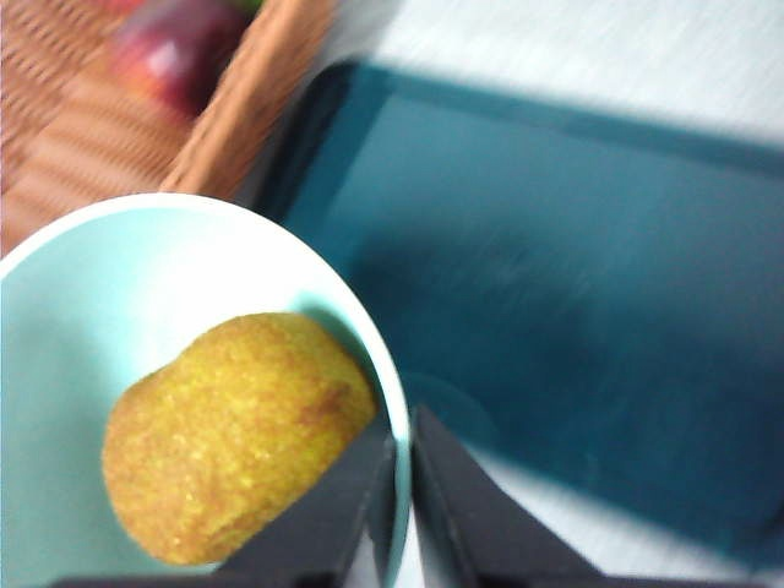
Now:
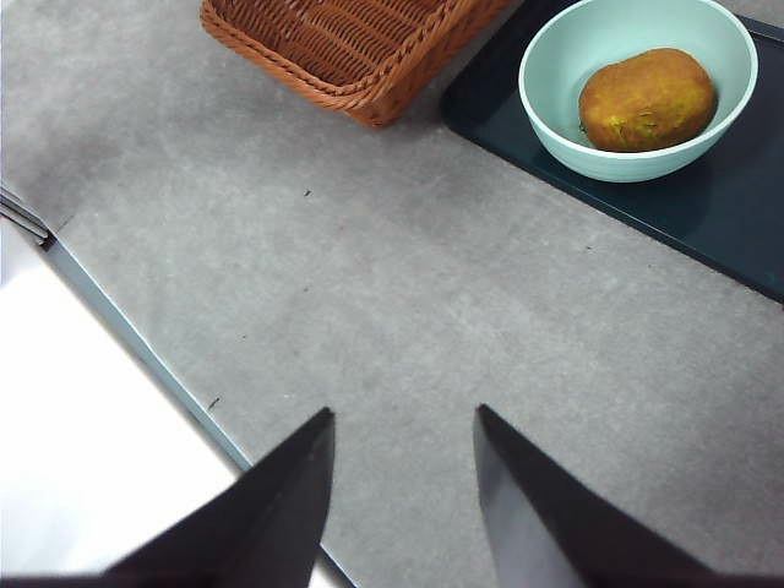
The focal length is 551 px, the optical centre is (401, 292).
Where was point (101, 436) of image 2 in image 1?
out of view
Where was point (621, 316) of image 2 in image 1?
out of view
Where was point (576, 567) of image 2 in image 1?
on the gripper
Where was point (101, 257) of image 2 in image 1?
out of view
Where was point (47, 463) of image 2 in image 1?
out of view
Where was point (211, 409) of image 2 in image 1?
out of view
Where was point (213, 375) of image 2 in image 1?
out of view
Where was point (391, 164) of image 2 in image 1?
hidden
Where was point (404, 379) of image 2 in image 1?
out of view
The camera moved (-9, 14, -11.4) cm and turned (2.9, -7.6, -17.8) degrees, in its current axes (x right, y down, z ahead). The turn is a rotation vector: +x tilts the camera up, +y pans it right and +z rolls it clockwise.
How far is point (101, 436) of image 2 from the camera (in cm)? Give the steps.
In image 1: out of view, so can't triangulate
Estimated depth ≈ 36.1 cm
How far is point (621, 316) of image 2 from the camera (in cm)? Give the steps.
In image 1: out of view, so can't triangulate
Estimated depth ≈ 30.7 cm
